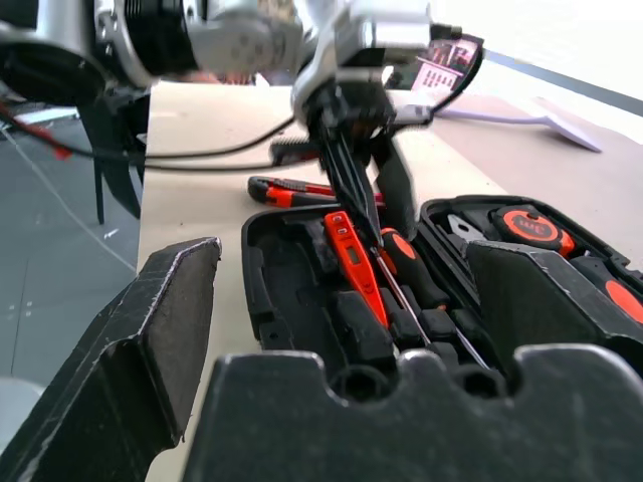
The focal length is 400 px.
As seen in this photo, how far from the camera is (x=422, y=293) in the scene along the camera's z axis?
258mm

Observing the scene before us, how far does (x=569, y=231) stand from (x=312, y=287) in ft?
0.779

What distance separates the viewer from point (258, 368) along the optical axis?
0.050 m

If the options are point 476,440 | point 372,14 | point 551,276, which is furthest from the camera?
point 372,14

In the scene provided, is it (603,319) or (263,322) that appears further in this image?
(263,322)

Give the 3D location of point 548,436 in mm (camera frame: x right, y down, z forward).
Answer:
(24, 21, 41)

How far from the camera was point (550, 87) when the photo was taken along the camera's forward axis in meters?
0.938

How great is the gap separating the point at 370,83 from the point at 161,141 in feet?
0.955

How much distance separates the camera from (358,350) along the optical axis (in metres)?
0.219

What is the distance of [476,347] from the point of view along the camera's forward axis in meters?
0.233

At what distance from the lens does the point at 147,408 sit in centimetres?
6.3

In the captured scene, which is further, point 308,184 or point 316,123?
point 308,184

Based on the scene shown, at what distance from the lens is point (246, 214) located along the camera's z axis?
0.348 m

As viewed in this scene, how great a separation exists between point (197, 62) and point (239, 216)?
12.8cm

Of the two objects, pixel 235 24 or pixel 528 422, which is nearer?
pixel 528 422

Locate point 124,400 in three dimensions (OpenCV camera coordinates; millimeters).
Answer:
(-29, 25, 59)

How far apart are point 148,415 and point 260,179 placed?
0.317 m

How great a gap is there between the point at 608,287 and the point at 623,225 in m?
0.200

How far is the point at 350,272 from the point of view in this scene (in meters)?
0.262

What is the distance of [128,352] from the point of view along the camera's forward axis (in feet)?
0.190

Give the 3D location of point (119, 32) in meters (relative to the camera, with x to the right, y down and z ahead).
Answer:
(-0.124, -0.126, 0.243)

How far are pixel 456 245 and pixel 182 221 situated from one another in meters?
0.221

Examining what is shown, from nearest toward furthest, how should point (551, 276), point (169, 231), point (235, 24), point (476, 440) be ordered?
point (476, 440), point (551, 276), point (235, 24), point (169, 231)
